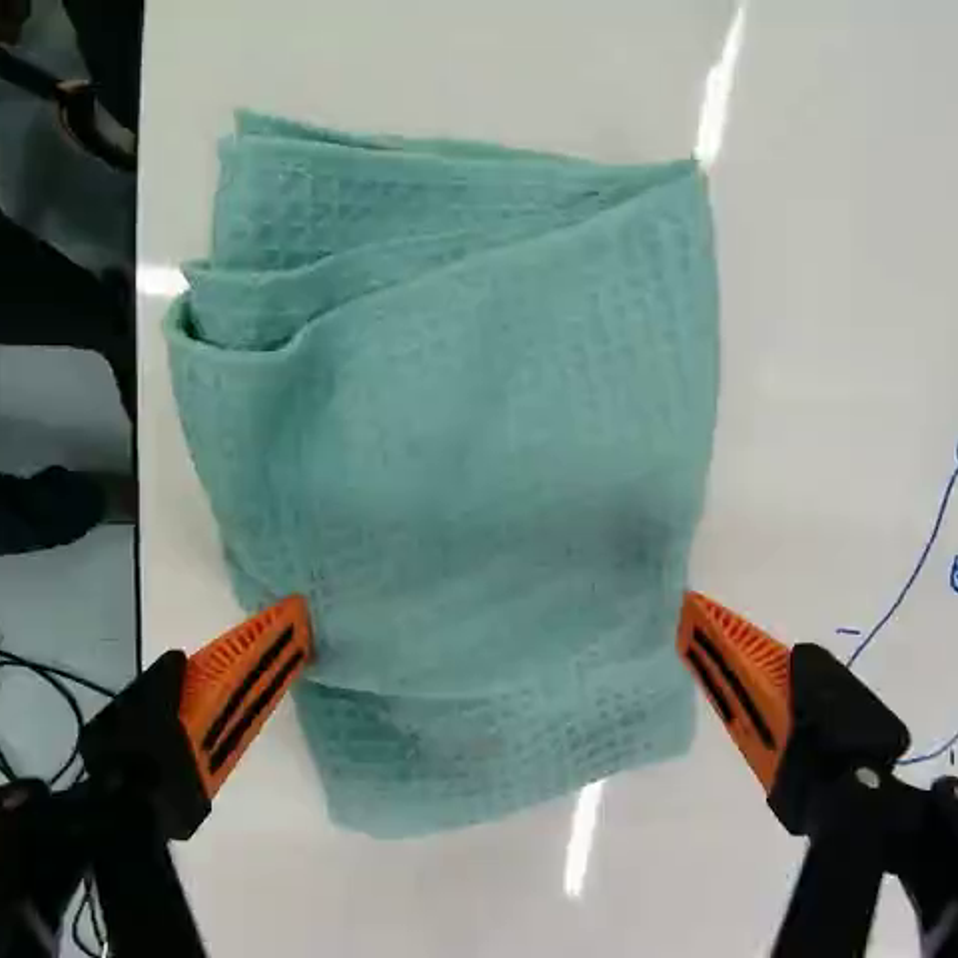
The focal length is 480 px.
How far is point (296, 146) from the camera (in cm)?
14.1
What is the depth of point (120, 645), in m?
0.935
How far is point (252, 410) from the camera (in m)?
0.144
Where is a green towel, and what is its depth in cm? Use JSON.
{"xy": [448, 348], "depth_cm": 15.0}
